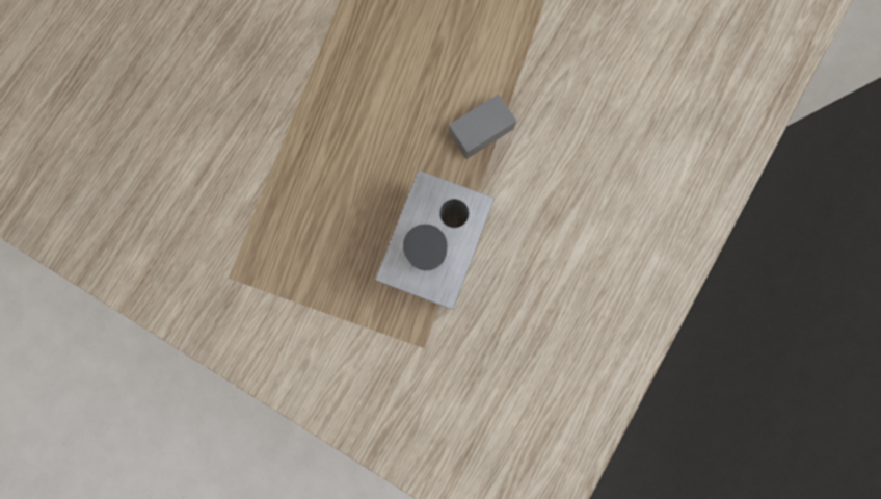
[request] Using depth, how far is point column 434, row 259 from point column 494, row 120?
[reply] 19 cm
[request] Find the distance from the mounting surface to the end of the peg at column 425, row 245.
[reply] 3 cm
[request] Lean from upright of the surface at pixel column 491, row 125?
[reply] 90°
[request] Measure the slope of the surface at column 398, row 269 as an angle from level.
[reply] 0°
